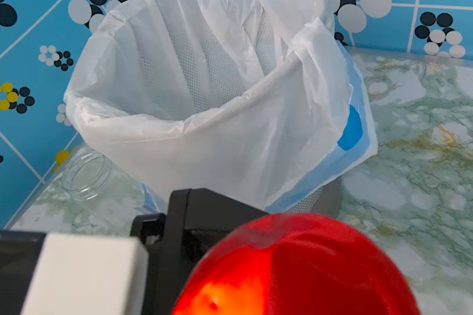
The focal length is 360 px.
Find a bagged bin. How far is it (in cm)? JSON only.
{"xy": [213, 33], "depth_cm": 43.3}
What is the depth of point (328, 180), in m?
0.275
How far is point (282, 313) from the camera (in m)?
0.081
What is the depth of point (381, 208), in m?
0.469
